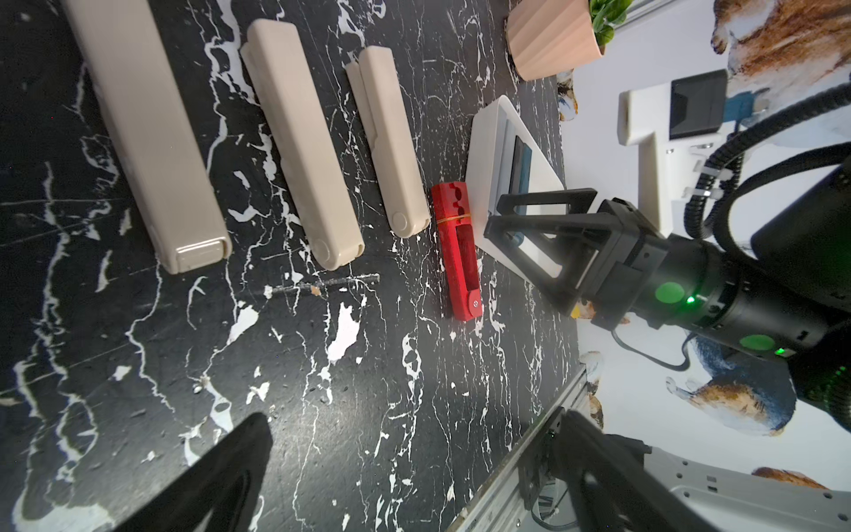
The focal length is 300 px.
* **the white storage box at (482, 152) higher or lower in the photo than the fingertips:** Higher
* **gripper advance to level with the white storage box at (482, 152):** 305 millimetres
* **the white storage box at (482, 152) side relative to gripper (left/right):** Right
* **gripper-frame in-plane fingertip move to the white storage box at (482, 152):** Right by 80 millimetres, up by 36 millimetres
